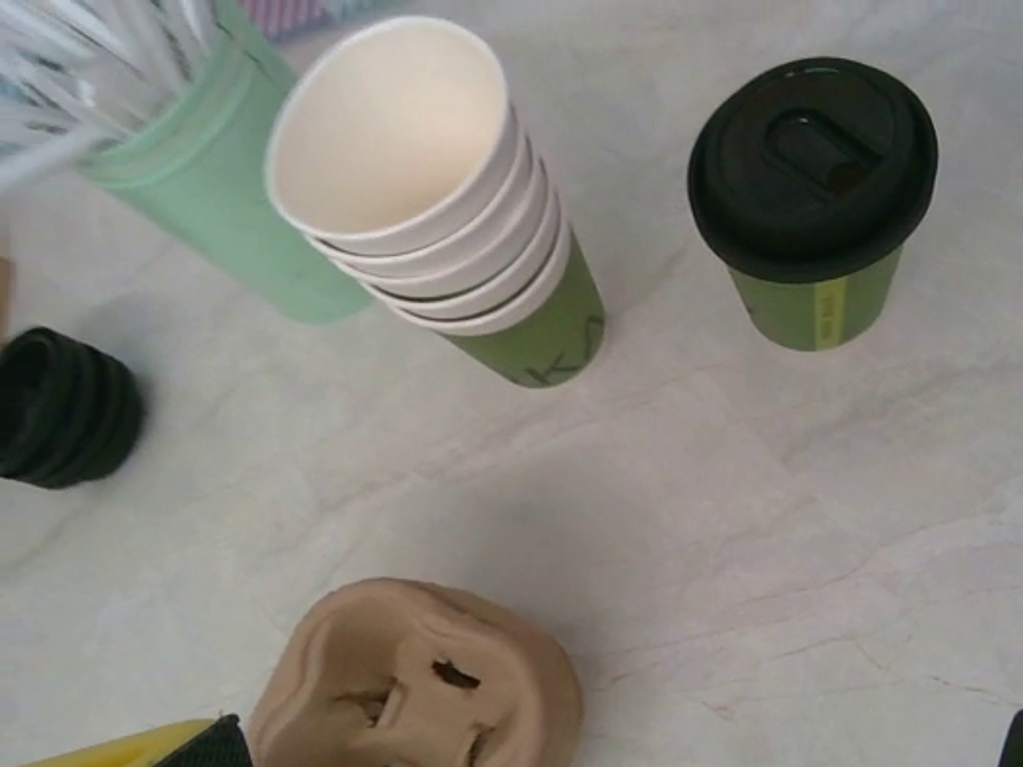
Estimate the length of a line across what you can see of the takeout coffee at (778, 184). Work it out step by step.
Real size ≈ 8.5 cm
Endpoints: (693, 146), (906, 241)
Size in pixels = √((906 − 693)² + (241 − 146)²) = 233 px
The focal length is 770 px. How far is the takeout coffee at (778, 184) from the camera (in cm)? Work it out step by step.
Depth = focal length × real size / size in pixels = 770 × 8.5 / 233 = 28.1 cm
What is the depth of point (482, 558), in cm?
39.0
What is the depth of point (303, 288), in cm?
42.5
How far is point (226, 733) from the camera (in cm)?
9.0
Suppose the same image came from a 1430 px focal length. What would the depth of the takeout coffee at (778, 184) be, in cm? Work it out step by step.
Depth = focal length × real size / size in pixels = 1430 × 8.5 / 233 = 52.2 cm
